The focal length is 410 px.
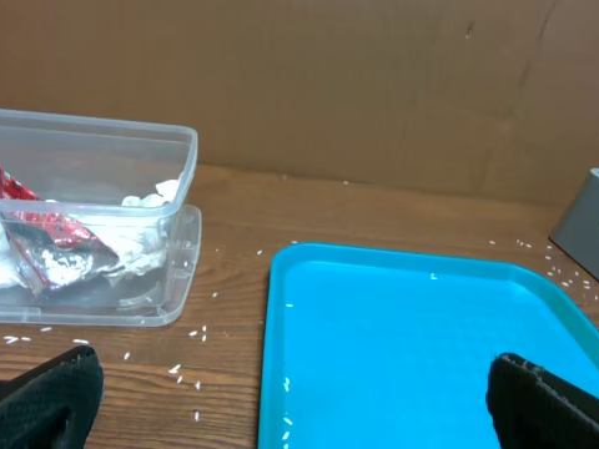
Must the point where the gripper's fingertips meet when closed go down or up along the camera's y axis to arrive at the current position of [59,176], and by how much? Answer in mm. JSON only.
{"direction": "up", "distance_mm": 85}

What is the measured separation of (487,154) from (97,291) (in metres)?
0.56

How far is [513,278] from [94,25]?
1.958 feet

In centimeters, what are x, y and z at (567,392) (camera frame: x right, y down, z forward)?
(4.8, 3.0, 7.3)

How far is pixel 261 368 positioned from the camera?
0.991ft

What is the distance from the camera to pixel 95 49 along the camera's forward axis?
1.753 feet

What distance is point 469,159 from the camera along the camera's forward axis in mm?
617

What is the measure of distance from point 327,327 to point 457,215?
0.33m

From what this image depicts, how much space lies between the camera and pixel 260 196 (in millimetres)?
546

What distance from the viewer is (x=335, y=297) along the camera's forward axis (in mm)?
380

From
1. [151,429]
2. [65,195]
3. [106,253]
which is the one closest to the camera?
[151,429]

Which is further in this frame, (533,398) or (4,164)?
(4,164)

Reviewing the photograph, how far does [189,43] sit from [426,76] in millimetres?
322

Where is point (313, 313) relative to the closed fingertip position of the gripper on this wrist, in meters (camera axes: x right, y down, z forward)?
(0.014, 0.044, 0.262)

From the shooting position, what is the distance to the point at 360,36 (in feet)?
1.73

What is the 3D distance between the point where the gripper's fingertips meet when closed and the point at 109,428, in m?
0.21

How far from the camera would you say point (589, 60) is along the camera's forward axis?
1.801 ft

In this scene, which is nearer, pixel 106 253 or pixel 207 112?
pixel 106 253

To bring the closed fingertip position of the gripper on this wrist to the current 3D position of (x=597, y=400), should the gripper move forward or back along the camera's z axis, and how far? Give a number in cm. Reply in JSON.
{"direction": "back", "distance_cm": 2.6}

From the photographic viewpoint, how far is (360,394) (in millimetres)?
290

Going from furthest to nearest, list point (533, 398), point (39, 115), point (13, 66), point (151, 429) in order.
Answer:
point (13, 66), point (39, 115), point (151, 429), point (533, 398)

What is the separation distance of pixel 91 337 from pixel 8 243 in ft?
0.31

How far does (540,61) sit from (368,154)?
0.852 feet

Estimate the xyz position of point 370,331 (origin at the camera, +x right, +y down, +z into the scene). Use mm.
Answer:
(60, 92, 349)

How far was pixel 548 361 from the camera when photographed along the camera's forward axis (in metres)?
0.35

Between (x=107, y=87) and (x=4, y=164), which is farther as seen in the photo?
(x=107, y=87)

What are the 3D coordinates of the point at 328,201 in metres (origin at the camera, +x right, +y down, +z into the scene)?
(0.040, -0.032, 0.561)
